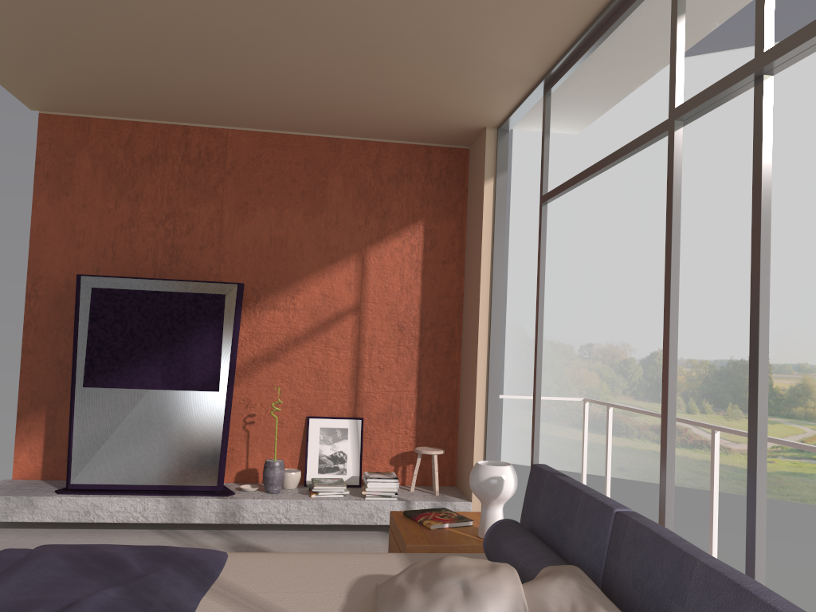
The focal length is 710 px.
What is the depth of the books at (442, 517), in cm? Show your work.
Opposite edges: (403, 511), (472, 524)
Actual size ≈ 35.2 cm
Size in the image = √((472 − 403)² + (524 − 511)²) = 70 px
Distance = focal length × actual size ÷ size in the image = 710 × 35.2 ÷ 70 = 357.0 cm
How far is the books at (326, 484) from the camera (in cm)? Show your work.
Opposite edges: (312, 484), (346, 485)
Actual size ≈ 26.2 cm
Size in the image = √((346 − 312)² + (485 − 484)²) = 34 px
Distance = focal length × actual size ÷ size in the image = 710 × 26.2 ÷ 34 = 547.1 cm
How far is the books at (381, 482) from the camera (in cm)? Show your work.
Opposite edges: (364, 483), (398, 482)
Actual size ≈ 27.0 cm
Size in the image = √((398 − 364)² + (483 − 482)²) = 34 px
Distance = focal length × actual size ÷ size in the image = 710 × 27.0 ÷ 34 = 563.8 cm
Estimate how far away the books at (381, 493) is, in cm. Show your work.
Opposite edges: (361, 493), (397, 493)
Actual size ≈ 27.9 cm
Size in the image = 397 − 361 = 36 px
Distance = focal length × actual size ÷ size in the image = 710 × 27.9 ÷ 36 = 550.2 cm
